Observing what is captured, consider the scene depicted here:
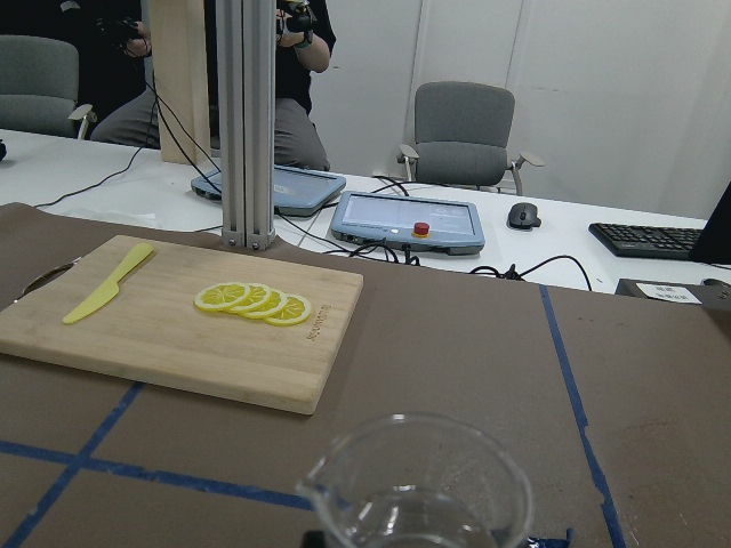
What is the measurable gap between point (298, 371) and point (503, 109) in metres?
2.070

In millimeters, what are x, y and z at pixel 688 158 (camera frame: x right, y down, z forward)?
(1477, -525, 2422)

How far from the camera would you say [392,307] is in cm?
62.4

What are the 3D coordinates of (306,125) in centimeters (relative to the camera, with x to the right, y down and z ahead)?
(-17.9, -43.9, 157.4)

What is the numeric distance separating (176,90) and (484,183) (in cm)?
144.1

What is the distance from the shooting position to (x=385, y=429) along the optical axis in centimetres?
44.9

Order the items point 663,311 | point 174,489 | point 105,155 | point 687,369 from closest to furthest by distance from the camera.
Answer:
point 174,489 → point 687,369 → point 663,311 → point 105,155

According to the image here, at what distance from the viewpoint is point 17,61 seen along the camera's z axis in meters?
2.306

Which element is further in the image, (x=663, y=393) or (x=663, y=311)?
(x=663, y=311)

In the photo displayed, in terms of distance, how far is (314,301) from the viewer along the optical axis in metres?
0.587

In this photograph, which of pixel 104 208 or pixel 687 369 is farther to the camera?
pixel 104 208

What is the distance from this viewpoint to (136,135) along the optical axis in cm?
152.4

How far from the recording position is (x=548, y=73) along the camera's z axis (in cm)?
234.9

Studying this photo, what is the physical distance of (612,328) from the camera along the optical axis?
63.0 centimetres

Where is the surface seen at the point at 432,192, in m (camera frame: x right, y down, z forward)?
(0.160, -0.195, 1.289)

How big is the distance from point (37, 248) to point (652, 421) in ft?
2.411

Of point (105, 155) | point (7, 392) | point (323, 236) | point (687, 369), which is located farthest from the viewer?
point (105, 155)

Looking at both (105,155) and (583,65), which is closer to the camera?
(105,155)

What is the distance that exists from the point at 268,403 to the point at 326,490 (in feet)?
0.330

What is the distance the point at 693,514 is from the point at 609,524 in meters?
0.073

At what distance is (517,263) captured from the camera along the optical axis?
39.48 inches

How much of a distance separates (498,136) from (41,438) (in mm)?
2208

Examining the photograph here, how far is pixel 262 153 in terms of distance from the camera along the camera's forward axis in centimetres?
65.4
